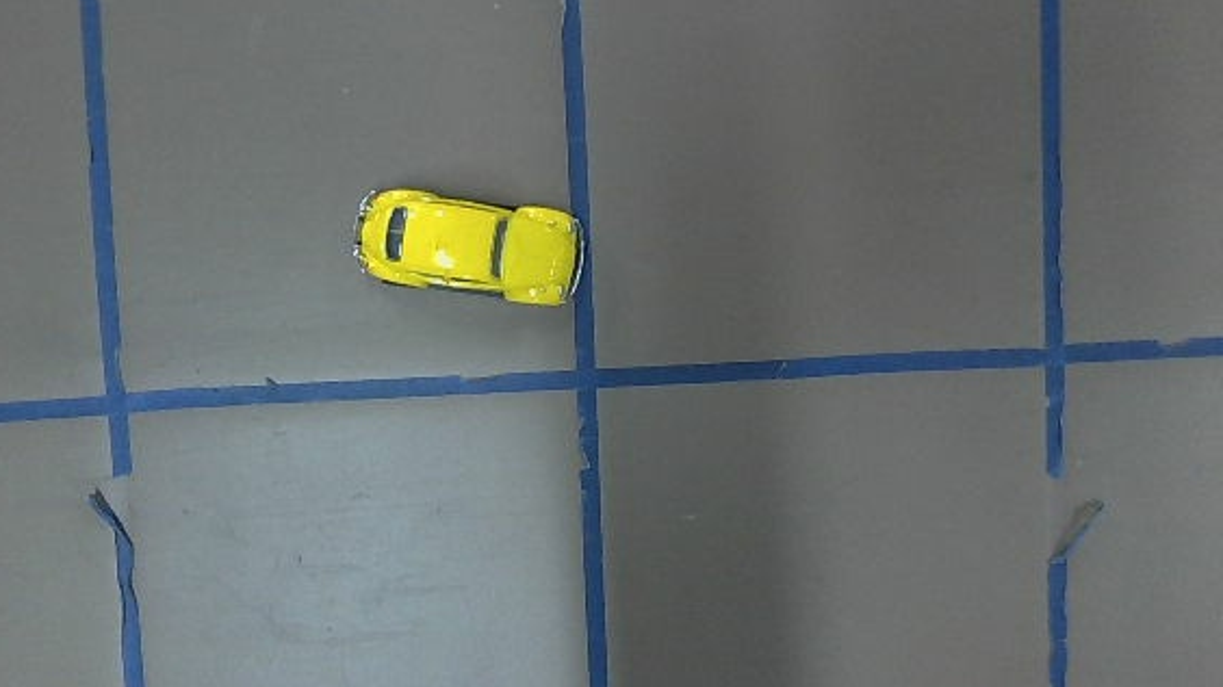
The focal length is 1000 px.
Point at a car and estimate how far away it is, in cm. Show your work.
Location: (421, 239)
Opposite edges: (357, 230), (583, 262)
Apparent size = sqrt((583 - 357)^2 + (262 - 230)^2) = 228 px
Actual size: about 11.2 cm
Distance from the camera = focal length * actual size / apparent size = 1000 * 11.2 / 228 = 49.1 cm
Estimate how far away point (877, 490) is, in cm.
52.0
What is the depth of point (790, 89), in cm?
50.6
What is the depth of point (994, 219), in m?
0.511
